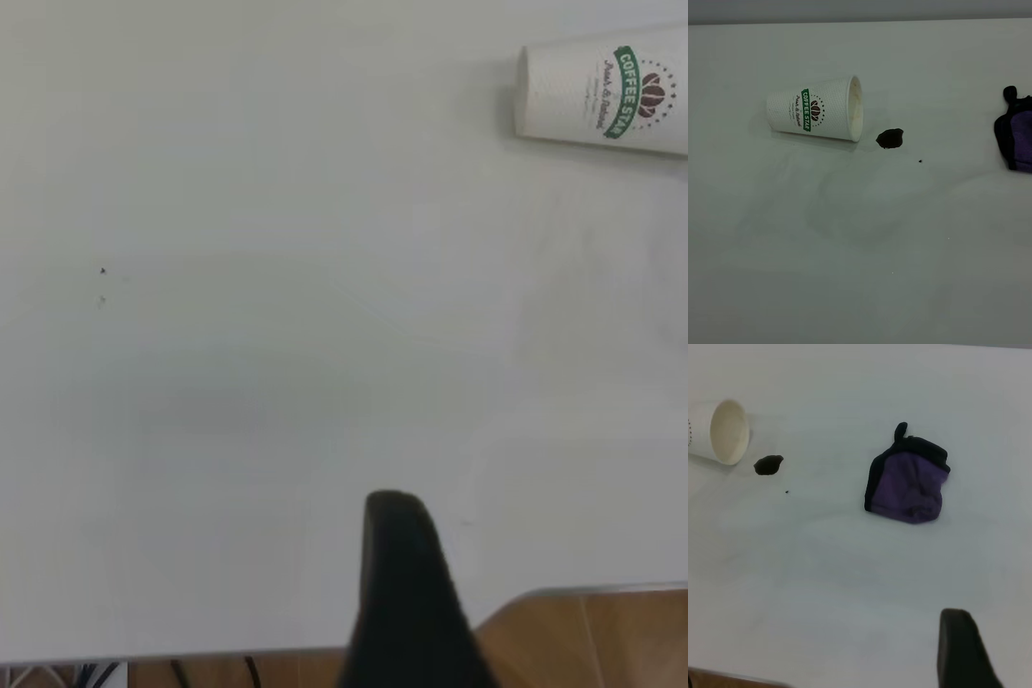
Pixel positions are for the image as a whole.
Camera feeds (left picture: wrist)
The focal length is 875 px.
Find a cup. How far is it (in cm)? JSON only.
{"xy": [609, 98], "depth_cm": 53.8}
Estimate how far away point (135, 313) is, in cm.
54.0
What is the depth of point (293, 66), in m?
0.626
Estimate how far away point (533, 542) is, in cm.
47.5
